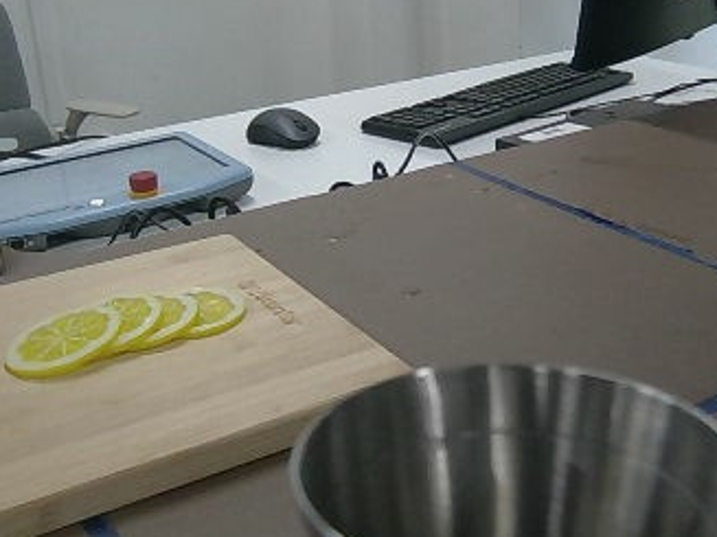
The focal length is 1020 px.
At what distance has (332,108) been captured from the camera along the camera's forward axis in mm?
1477

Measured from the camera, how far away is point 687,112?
96.0cm

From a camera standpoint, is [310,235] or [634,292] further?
[310,235]

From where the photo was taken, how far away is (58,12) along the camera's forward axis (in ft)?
8.250

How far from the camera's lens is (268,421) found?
0.456 m

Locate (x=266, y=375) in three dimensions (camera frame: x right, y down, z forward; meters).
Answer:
(-0.044, 0.051, 0.494)

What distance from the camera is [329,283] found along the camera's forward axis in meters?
0.636

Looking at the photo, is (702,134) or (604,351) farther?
(702,134)

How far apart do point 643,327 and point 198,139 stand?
794mm

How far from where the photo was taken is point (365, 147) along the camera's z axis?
1272 millimetres

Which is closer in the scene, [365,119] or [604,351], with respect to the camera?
[604,351]

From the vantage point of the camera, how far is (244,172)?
3.657 feet

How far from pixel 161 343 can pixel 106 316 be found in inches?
1.40

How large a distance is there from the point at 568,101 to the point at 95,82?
5.086 feet

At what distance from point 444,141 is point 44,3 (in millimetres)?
1574

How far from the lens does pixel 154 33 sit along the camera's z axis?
2658 mm

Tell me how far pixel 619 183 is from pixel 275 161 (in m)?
0.557

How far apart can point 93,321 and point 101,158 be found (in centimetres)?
69.4

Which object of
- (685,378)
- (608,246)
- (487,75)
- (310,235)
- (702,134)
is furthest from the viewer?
(487,75)

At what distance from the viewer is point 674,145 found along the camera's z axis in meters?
0.865

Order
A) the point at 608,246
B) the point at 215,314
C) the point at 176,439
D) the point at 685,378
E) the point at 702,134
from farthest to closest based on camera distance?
the point at 702,134
the point at 608,246
the point at 215,314
the point at 685,378
the point at 176,439

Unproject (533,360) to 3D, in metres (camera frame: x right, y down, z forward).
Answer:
(0.091, 0.048, 0.527)

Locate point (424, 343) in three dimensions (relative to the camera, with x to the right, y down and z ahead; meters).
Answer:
(0.036, 0.041, 0.554)
